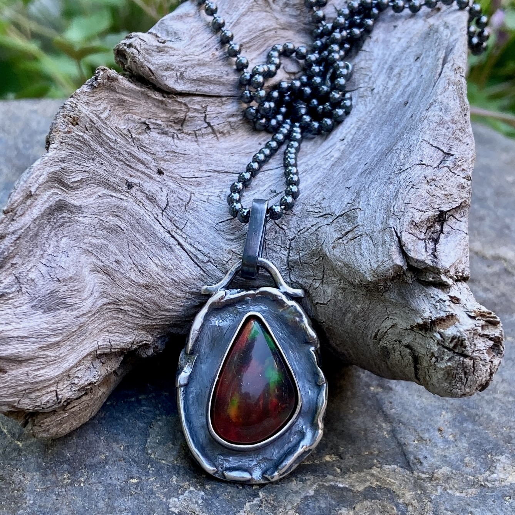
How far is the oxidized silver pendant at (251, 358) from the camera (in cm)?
10.4
